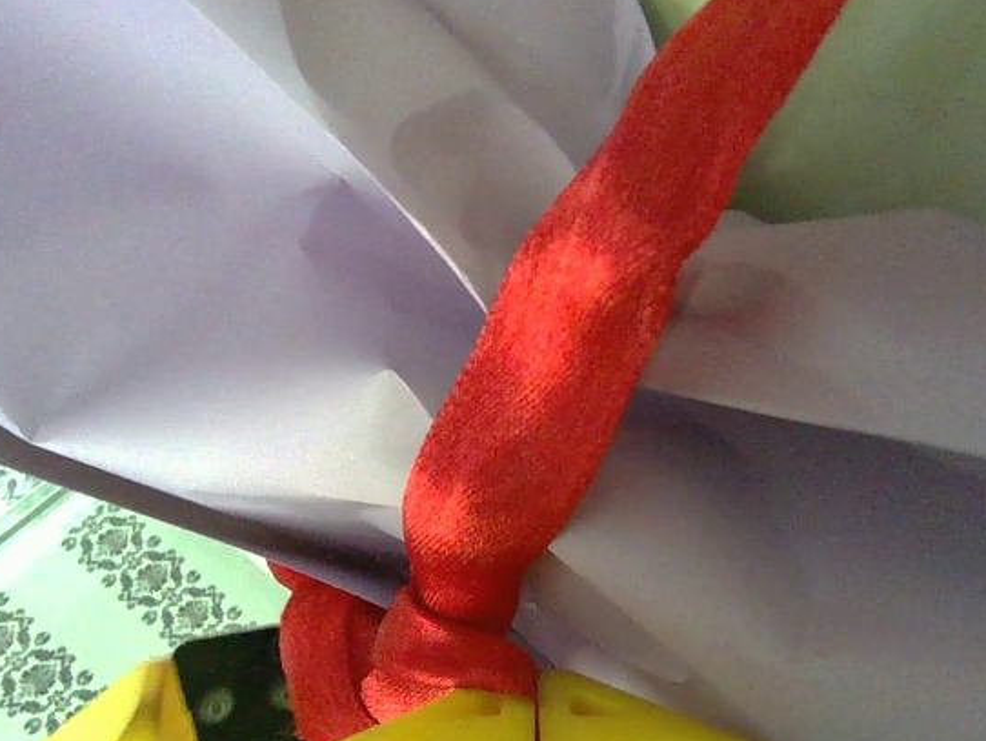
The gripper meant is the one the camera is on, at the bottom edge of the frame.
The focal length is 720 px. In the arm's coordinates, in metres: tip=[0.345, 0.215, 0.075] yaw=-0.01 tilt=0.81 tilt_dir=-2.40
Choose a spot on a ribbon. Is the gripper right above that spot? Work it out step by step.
Ribbon: pixel (544, 355)
Going straight down, the gripper lands at: (559, 669)
Offset right in the picture ≈ -0.010 m
Offset up in the picture ≈ 0.049 m
Picture right, in the arm's axes = (cos(yaw), sin(yaw)) = (cos(-0.01), sin(-0.01)) = (1.000, -0.010)
Picture up, in the arm's axes = (-sin(yaw), cos(yaw)) = (0.010, 1.000)
Move = offset right * picture right + offset up * picture up = -0.010 * (1.000, -0.010) + 0.049 * (0.010, 1.000) = (-0.010, 0.049) m
New position = tip + move = (0.345, 0.215) + (-0.010, 0.049) = (0.335, 0.264) m
Distance to move = sqrt((-0.010)^2 + 0.049^2) = 0.050 m
Lined up (within 0.02 m)? 0.050 >= 0.02, so no
